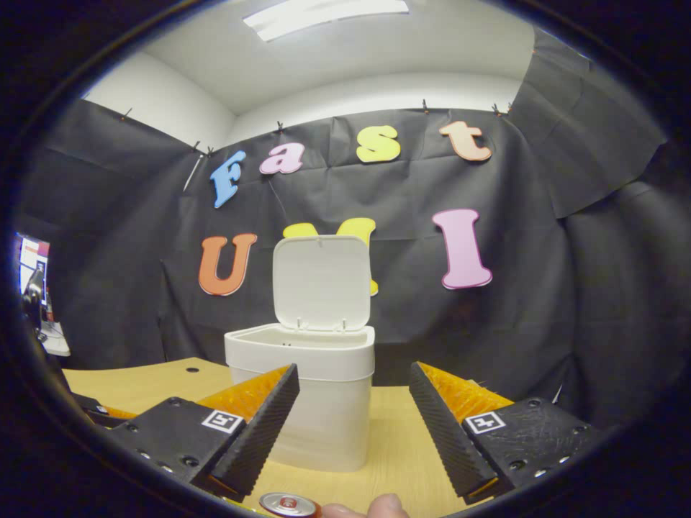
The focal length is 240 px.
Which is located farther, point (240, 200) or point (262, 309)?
point (240, 200)

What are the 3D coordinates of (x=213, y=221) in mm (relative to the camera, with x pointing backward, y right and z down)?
(-1012, -672, -218)

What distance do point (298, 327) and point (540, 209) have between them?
35.76 inches

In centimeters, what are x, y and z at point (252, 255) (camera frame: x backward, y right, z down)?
(-89.7, -38.8, -2.1)

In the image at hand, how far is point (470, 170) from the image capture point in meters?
0.733

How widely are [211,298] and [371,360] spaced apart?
88.7 centimetres

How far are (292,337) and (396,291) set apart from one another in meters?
0.401

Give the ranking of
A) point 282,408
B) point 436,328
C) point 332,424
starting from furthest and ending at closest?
point 436,328, point 332,424, point 282,408

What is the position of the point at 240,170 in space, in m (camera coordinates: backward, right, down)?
(-1.073, -0.580, -0.548)

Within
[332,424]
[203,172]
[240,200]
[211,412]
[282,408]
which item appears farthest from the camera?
[203,172]

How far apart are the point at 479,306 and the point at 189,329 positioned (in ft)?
3.989

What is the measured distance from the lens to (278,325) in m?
0.452

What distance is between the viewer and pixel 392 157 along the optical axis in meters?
0.871

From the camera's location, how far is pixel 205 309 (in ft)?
2.856

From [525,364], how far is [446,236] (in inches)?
23.25

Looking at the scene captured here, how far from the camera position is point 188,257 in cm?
97.1

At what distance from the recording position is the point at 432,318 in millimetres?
659

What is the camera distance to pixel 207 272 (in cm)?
92.5

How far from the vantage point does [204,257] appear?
3.130 feet

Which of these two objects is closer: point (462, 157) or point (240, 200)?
point (462, 157)

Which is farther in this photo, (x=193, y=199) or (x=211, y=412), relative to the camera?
(x=193, y=199)

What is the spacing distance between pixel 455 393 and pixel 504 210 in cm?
80.1

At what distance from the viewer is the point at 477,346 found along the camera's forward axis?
1.955 feet
